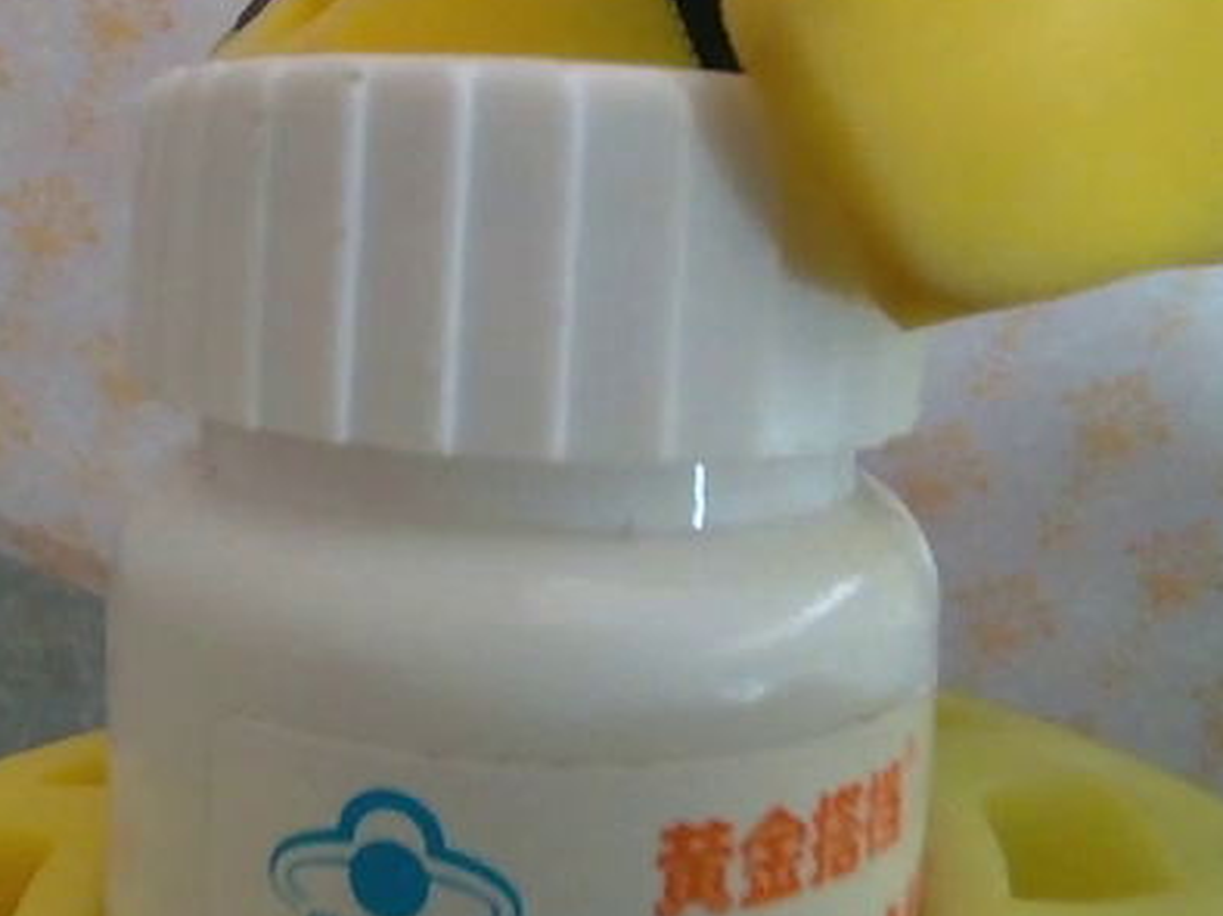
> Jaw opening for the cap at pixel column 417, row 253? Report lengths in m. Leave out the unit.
0.015
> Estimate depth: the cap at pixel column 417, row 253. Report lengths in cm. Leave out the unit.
4.6
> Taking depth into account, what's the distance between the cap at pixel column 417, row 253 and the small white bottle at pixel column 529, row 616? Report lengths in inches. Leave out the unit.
0.6
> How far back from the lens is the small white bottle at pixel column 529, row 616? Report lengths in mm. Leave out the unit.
46
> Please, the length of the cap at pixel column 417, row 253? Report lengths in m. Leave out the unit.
0.029
